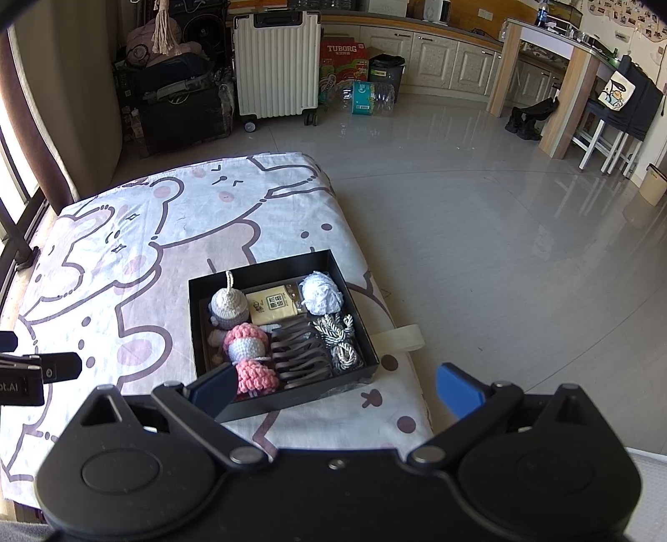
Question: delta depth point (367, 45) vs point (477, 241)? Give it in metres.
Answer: 0.480

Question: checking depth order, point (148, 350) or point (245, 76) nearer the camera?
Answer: point (148, 350)

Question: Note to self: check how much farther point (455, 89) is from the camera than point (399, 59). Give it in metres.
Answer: 0.408

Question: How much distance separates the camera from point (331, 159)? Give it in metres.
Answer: 1.052

